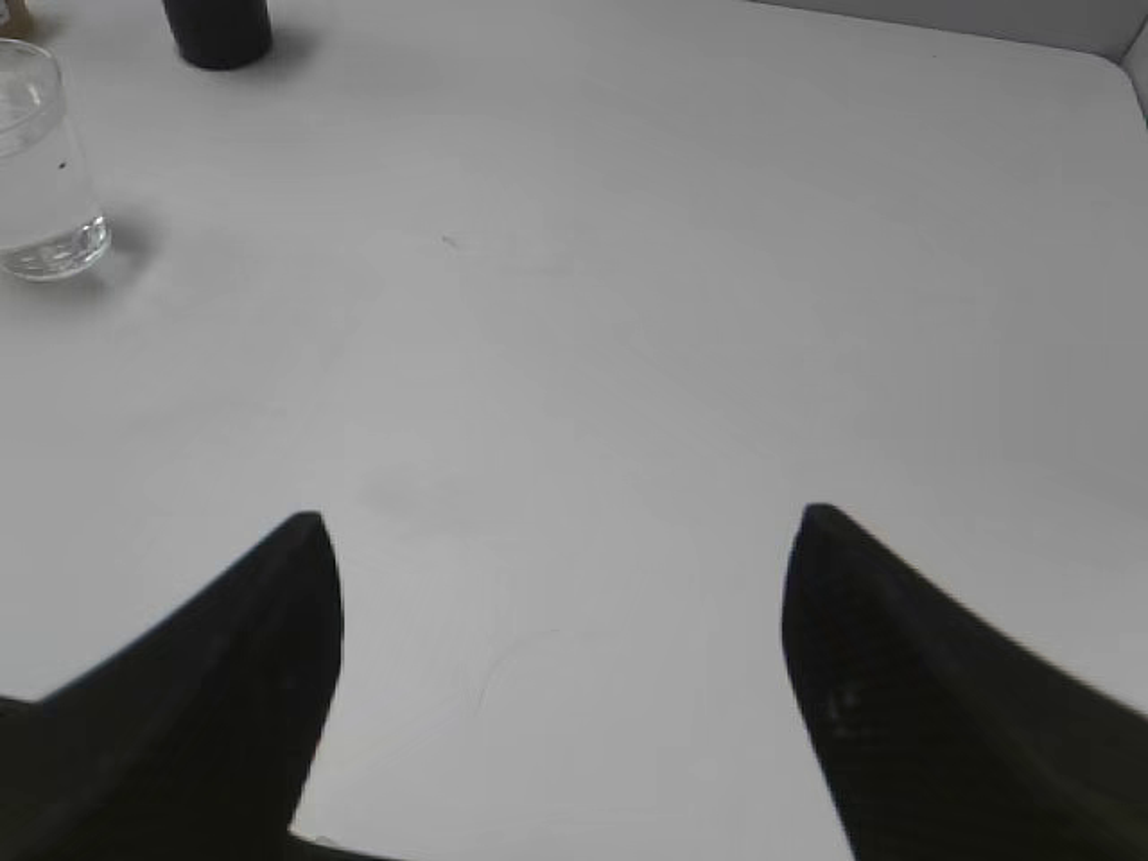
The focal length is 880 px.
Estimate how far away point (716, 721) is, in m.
0.33
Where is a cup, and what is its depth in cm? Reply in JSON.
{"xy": [54, 228], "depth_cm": 41.8}
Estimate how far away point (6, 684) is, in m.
0.32
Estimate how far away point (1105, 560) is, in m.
0.38
